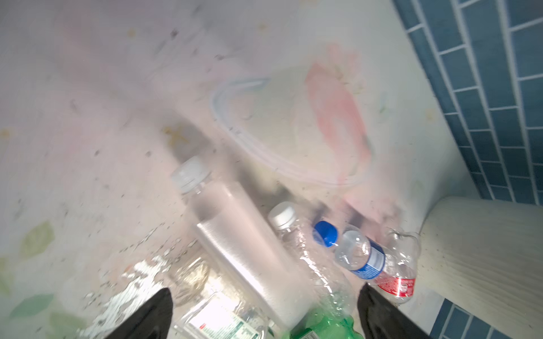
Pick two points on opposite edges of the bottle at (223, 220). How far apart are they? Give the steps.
Real size ≈ 19.7 cm
Edges: (183, 163), (297, 323)
Size in the image = √((297 − 183)² + (323 − 163)²) = 196 px
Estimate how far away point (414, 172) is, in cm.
38.5
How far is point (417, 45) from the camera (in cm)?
35.1
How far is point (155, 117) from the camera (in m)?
0.178
